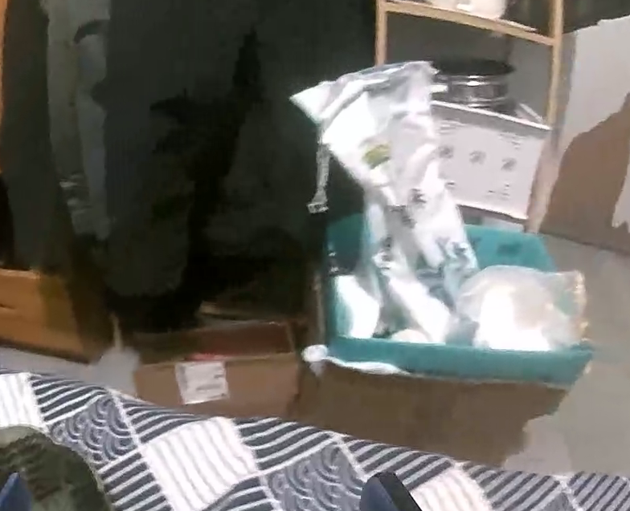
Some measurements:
Depth to point 396,5, please.
Options: 122.1 cm | 69.8 cm | 213.6 cm | 39.9 cm
Answer: 69.8 cm
farther from camera: point 30,395 than point 443,411?
Options: Yes | No
Answer: No
Is point 236,356 more distant from the camera than 60 cm?
Options: No | Yes
Answer: Yes
Okay, point 617,314 versus point 203,301: which one's closer to the camera?
Options: point 203,301 | point 617,314
Answer: point 203,301
For the log: distance between point 617,314 and point 203,301?
Options: 78.5 cm | 121.8 cm | 50.7 cm | 188.9 cm
Answer: 121.8 cm
How much is the distance from point 443,411 to point 236,356?
Options: 7.3 cm | 15.8 cm | 34.3 cm
Answer: 34.3 cm
Could you estimate how far point 476,450 is from the camera?
Options: 97.3 cm | 66.0 cm | 143.4 cm | 44.8 cm
Answer: 66.0 cm
Find the distance between point 396,5 and point 476,450.
Options: 35.0 cm | 66.5 cm
Answer: 66.5 cm
